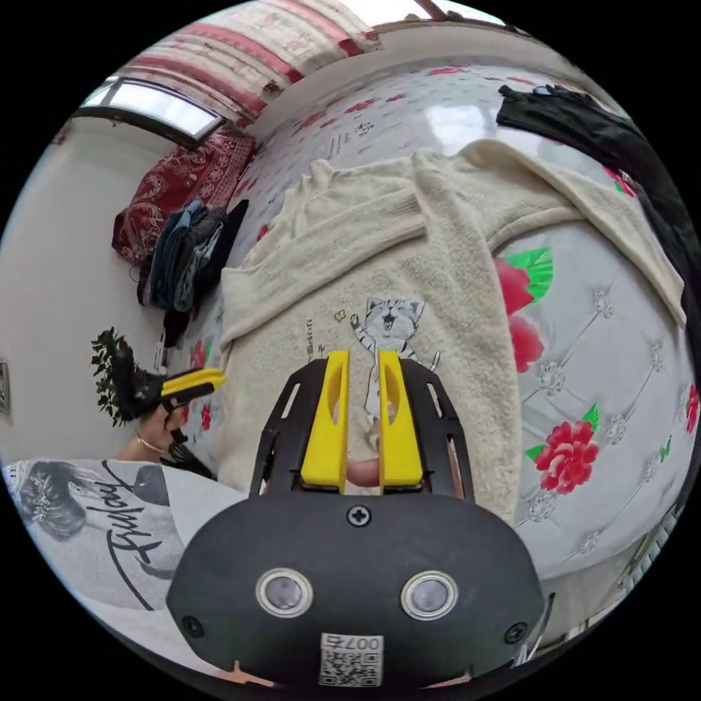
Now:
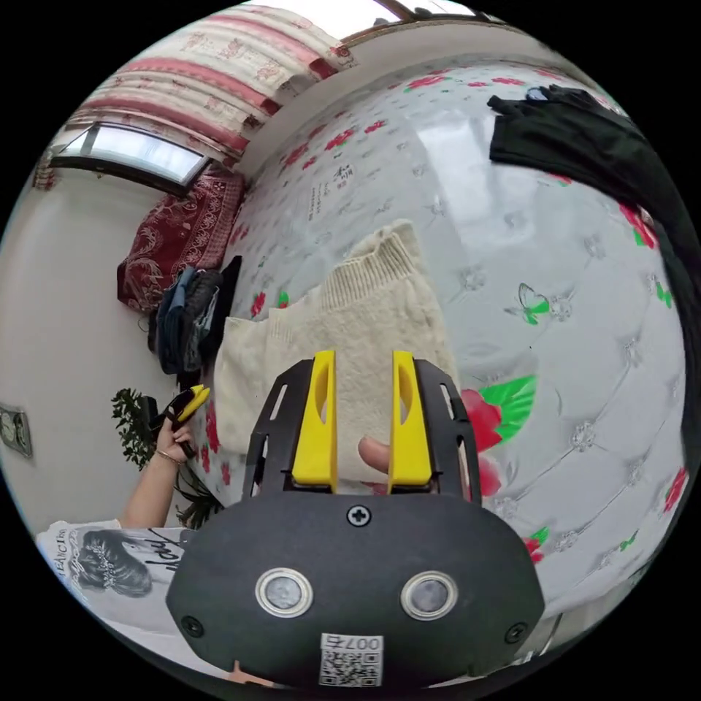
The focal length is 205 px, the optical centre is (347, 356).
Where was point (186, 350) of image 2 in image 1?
[180, 282]
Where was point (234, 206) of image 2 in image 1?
[242, 165]
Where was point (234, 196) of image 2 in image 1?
[242, 156]
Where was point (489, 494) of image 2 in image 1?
[532, 360]
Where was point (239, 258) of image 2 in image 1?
[246, 201]
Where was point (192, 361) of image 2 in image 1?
[183, 298]
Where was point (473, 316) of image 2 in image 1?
[488, 208]
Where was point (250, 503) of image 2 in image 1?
on the gripper
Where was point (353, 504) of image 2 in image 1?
on the gripper
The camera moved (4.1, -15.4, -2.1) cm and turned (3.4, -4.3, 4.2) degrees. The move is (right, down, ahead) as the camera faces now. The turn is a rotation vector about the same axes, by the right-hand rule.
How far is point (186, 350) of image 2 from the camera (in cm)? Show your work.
Same point in image 1: (180, 282)
Lens distortion: too large to triangulate
Estimated depth ≈ 58.9 cm
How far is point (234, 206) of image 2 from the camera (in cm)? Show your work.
Same point in image 1: (242, 165)
Lens distortion: too large to triangulate
Estimated depth ≈ 102.4 cm
